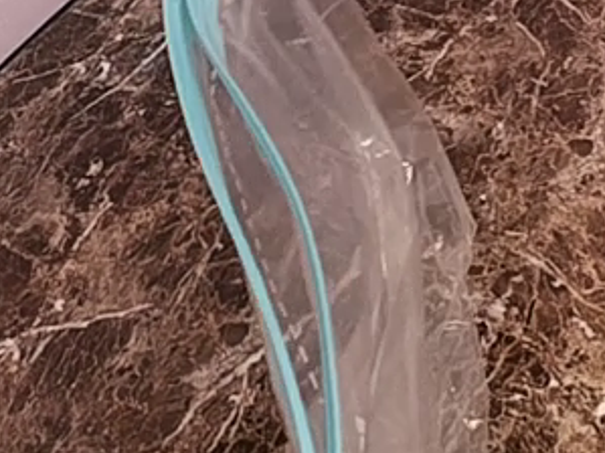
Which one is more distant from the lens: the surface at (545, 302) or the surface at (460, 128)? Use a full sentence.
When the surface at (545, 302) and the surface at (460, 128) are compared by camera distance, the farther is the surface at (460, 128).

How far is the surface at (92, 98) from me, looking through this camera? Use a full sentence.
From where the picture was taken, the surface at (92, 98) is about 51.9 cm away.

Which would the camera see as farther away: the surface at (43, 360) or the surface at (83, 205)? Use a full sentence.
Between the surface at (43, 360) and the surface at (83, 205), the object deeper in the scene is the surface at (83, 205).

Estimate the distance from the camera to the surface at (565, 409). Use a full sentence.
The distance from the camera to the surface at (565, 409) comes out to 33.0 cm.

Estimate how far the surface at (565, 409) lies from the surface at (488, 375) in the physical scene. Use a full sentence.
The 3D distance between the surface at (488, 375) and the surface at (565, 409) comes to 4.5 cm.

depth from camera for the surface at (488, 375)
Use a full sentence.
The distance from the camera to the surface at (488, 375) is 34.8 cm.

Distance from the surface at (83, 205) to the surface at (545, 302)? Use a full sentence.
The surface at (545, 302) and the surface at (83, 205) sit about 30.2 cm from each other.

